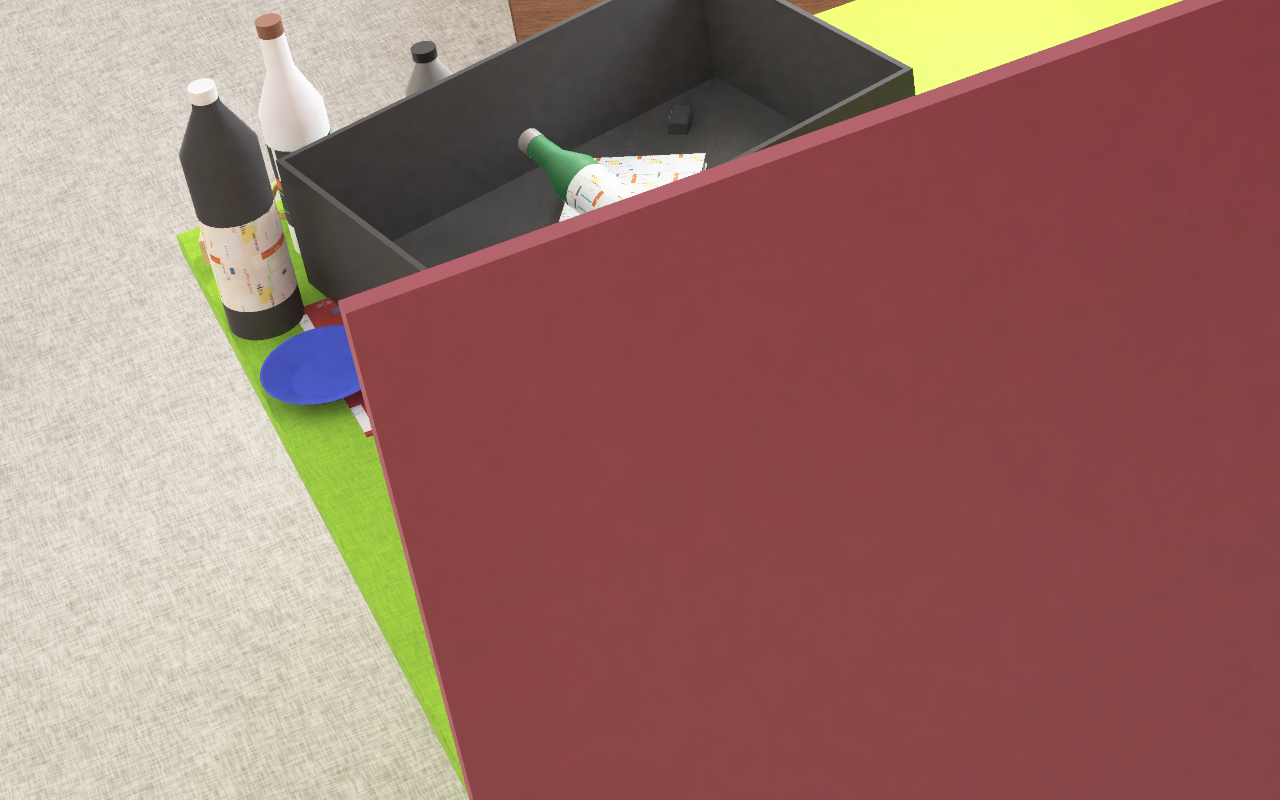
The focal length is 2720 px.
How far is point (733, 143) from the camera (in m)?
3.263
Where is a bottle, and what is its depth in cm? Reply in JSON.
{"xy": [238, 219], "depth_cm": 298.5}
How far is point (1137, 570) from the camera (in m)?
2.573
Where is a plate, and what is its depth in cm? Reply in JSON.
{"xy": [311, 368], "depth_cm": 302.0}
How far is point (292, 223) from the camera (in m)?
3.186
